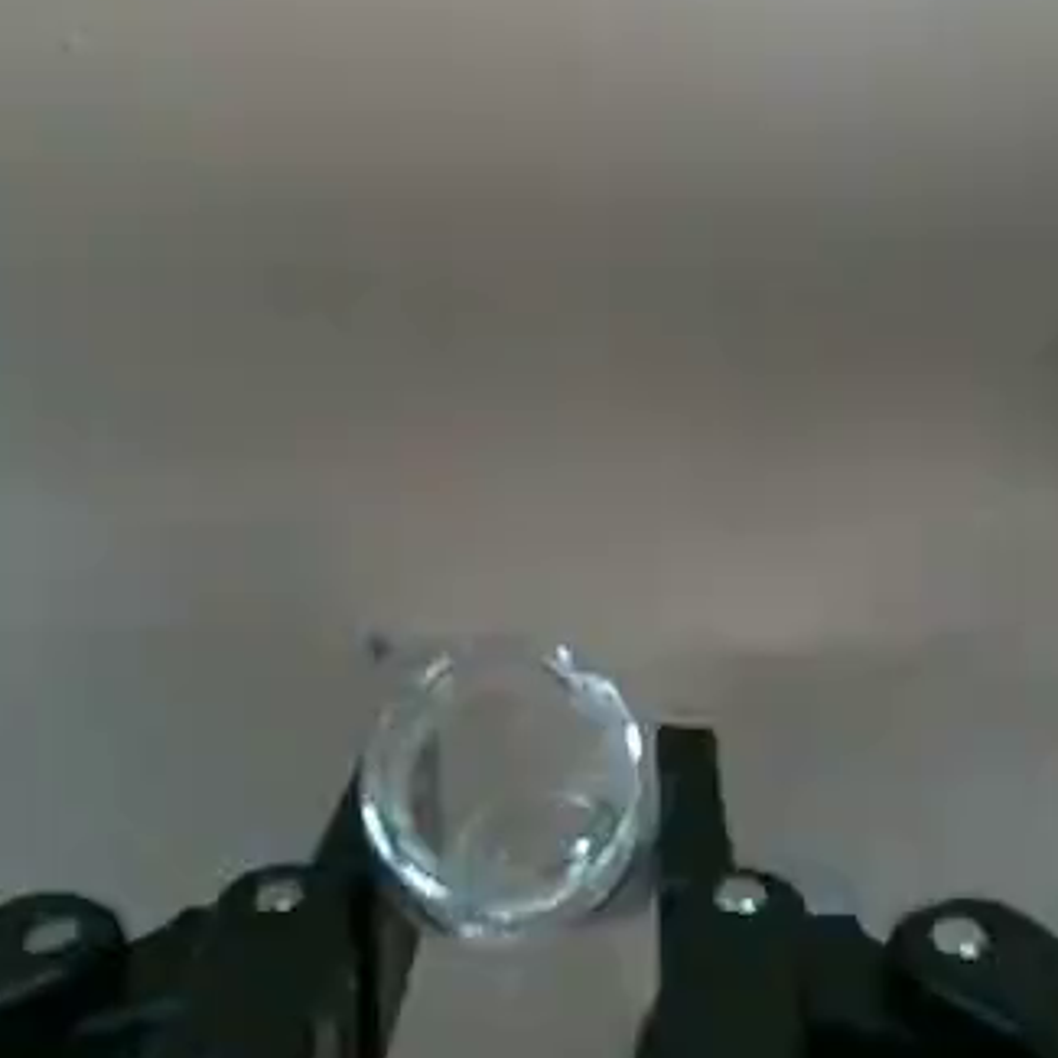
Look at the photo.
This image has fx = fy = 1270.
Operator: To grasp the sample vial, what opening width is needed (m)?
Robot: About 0.031 metres.
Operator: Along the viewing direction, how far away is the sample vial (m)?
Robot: Maybe 0.127 metres.
